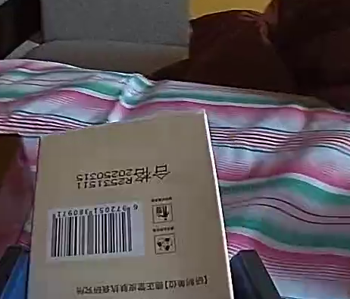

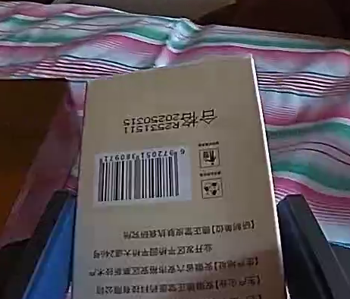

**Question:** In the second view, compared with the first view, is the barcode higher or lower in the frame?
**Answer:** Higher

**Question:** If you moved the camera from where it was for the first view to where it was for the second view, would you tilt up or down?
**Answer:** Down

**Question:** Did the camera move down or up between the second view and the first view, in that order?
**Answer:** Up

